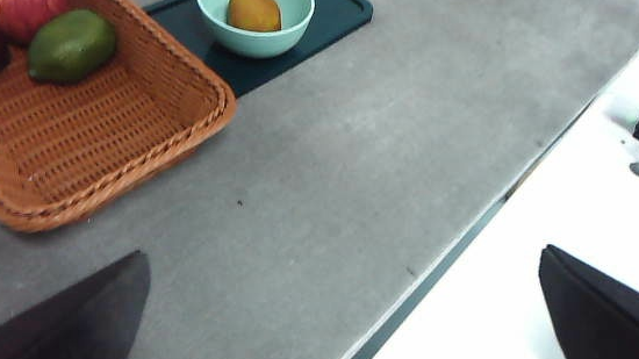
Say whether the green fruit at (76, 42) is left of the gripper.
Yes.

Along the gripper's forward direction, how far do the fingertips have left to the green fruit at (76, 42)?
~364 mm.

